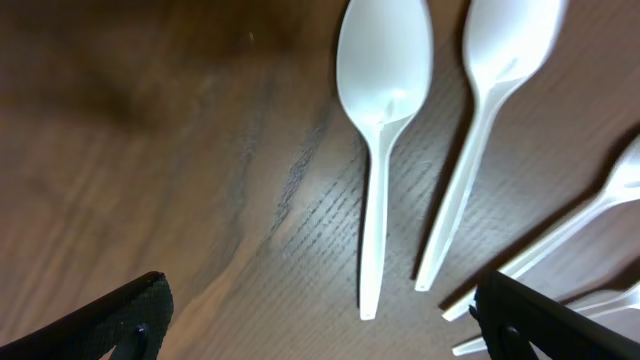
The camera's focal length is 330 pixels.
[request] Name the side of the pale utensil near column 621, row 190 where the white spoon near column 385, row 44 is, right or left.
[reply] left
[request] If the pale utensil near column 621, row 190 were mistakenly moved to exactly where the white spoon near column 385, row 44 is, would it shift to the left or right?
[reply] left
